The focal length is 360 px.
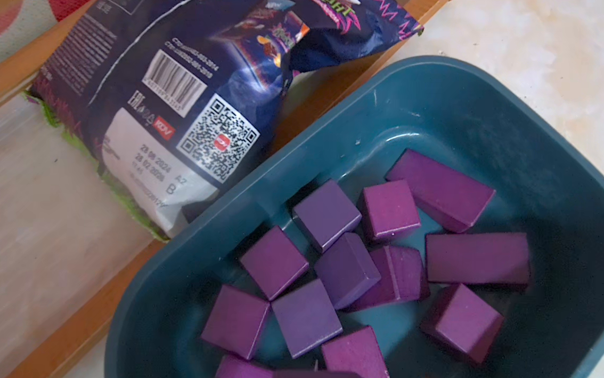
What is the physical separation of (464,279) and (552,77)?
0.178 metres

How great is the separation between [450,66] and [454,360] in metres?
0.162

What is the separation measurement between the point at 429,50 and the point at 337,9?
0.120m

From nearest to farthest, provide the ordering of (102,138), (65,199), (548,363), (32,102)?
(548,363)
(102,138)
(65,199)
(32,102)

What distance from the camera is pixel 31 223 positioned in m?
0.244

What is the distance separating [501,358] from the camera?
20.1 centimetres

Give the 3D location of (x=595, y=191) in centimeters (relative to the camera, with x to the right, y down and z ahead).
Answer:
(15.2, 0.1, 17.9)

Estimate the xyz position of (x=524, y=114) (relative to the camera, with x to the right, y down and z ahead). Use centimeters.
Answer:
(12.2, -3.8, 19.1)

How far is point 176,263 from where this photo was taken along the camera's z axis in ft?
0.586

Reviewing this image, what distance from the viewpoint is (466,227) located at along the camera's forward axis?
0.217 meters

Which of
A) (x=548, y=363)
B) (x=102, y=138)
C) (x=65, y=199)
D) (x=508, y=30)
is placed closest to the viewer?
(x=548, y=363)

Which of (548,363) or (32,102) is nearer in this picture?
(548,363)

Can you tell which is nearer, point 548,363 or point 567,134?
point 548,363

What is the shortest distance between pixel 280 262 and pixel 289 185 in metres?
0.042

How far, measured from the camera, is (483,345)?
0.622ft

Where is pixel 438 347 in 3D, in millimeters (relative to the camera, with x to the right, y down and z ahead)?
(84, 90, 215)

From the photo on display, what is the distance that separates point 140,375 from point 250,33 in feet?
0.539

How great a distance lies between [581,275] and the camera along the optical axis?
18.8 cm

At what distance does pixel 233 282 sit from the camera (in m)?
0.219

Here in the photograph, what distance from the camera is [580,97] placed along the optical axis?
0.271 metres

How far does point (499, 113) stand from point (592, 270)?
0.092 metres

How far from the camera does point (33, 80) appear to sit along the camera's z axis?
0.831 feet
